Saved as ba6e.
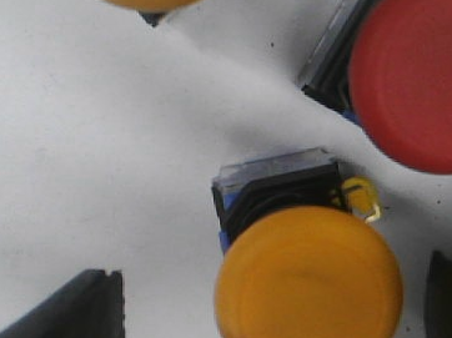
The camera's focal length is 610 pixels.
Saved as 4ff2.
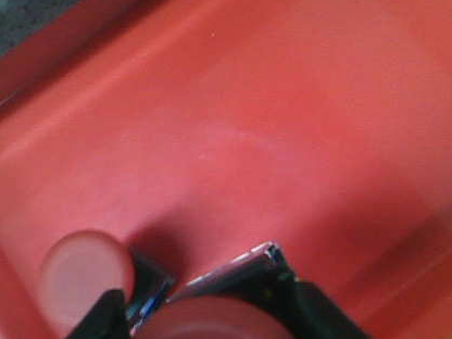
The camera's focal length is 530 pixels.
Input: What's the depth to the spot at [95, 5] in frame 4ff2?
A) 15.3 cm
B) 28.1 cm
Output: B) 28.1 cm
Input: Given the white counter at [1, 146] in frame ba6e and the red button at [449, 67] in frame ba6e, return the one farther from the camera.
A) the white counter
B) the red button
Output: A) the white counter
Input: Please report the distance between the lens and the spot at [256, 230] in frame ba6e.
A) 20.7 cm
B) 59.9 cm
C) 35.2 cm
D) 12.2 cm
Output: D) 12.2 cm
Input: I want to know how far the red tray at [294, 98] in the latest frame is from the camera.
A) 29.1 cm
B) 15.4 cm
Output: A) 29.1 cm
